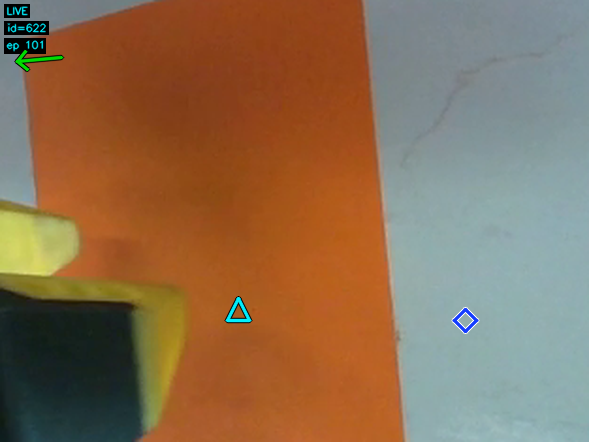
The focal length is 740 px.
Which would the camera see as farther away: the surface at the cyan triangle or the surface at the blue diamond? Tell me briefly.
Looks like the surface at the cyan triangle.
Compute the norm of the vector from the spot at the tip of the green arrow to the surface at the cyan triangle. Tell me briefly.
Somewhere around 17.1 cm.
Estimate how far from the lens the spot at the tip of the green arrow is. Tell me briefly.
It's about 33.6 cm away.
